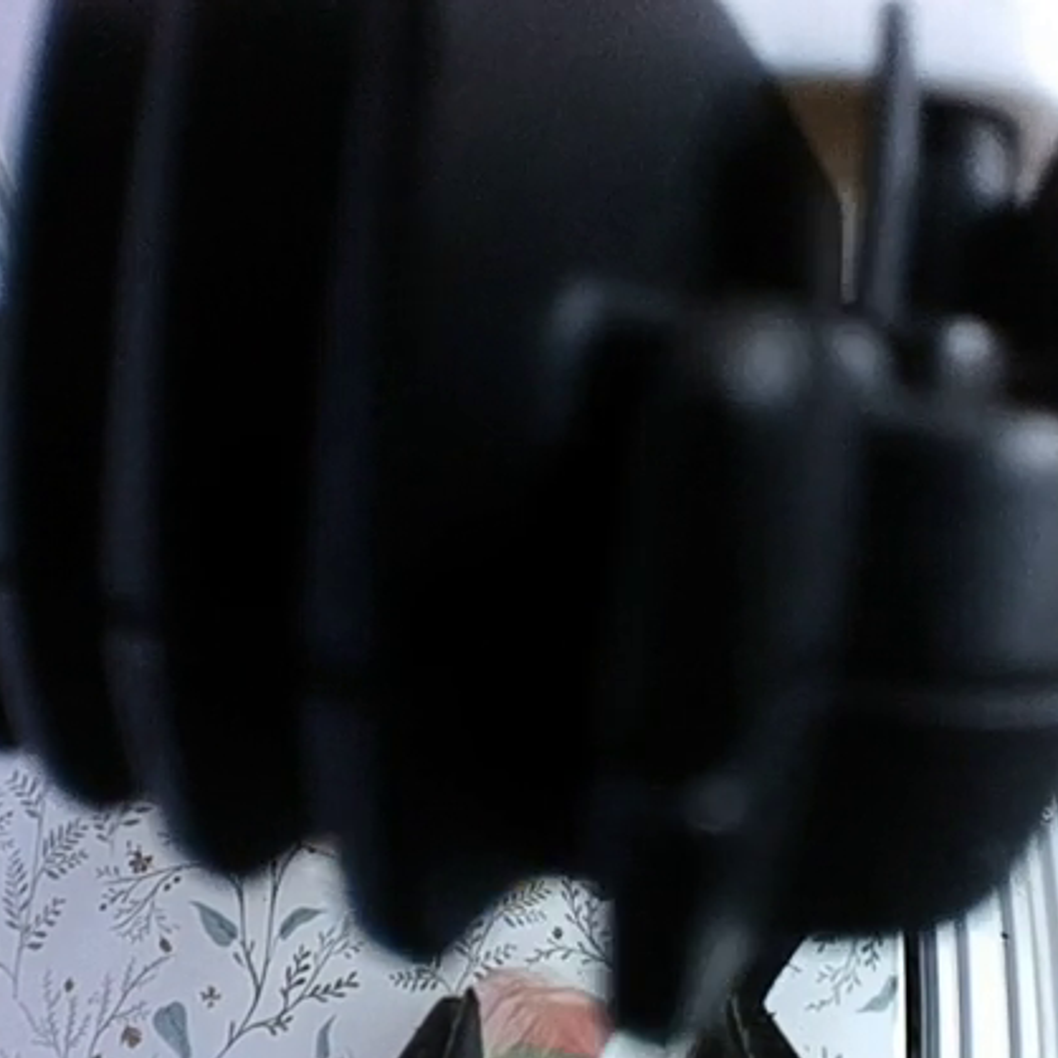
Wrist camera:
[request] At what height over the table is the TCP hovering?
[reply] About 31.7 centimeters
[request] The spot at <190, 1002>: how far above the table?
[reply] About 0.0 centimeters
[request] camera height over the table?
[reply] About 42.3 centimeters
